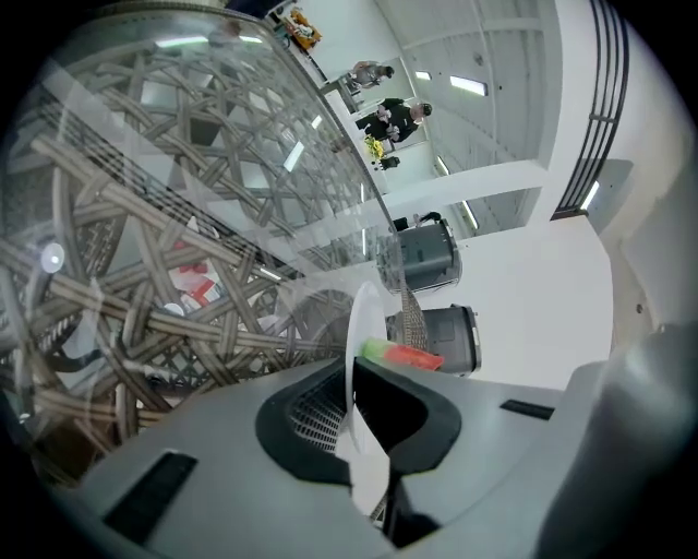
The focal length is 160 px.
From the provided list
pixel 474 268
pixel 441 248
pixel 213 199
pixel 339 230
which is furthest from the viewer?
pixel 474 268

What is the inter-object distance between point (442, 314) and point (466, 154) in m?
4.17

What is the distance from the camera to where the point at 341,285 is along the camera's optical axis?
6.89 inches

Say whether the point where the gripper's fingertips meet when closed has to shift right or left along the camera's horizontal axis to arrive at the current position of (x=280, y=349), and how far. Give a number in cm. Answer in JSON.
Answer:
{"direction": "left", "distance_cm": 5.2}

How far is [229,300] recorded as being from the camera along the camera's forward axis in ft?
0.24

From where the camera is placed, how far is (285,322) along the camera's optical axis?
104 mm

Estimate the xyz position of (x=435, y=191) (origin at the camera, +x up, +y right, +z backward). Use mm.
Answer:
(848, 839, -1408)

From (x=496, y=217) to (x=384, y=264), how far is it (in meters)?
4.03

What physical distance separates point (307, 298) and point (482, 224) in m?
4.91

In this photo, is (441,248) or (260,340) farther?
(441,248)

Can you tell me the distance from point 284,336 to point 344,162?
28.3 centimetres

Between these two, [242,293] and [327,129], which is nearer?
[242,293]

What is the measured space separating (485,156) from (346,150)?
12.644 ft

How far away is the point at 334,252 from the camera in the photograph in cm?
17.4

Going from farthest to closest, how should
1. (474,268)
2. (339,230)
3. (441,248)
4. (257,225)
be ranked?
(474,268) → (441,248) → (339,230) → (257,225)

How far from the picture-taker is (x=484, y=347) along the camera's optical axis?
1.42 metres

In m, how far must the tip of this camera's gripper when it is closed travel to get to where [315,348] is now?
0.04

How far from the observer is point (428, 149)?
14.541 ft

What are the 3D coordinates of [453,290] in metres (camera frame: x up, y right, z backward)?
(-0.162, 1.236, -1.791)

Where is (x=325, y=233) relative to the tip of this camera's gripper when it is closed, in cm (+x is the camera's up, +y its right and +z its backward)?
(10.0, -3.4, -5.7)

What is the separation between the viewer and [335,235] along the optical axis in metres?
0.18

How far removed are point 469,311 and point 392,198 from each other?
130.9 cm

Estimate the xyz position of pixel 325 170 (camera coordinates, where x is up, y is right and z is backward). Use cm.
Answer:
(13.9, -3.2, -19.1)

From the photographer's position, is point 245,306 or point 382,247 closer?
point 245,306

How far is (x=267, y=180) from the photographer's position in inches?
4.24

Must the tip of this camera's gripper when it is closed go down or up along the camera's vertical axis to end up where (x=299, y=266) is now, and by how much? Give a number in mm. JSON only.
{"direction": "up", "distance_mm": 62}

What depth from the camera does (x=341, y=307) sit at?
0.544 feet
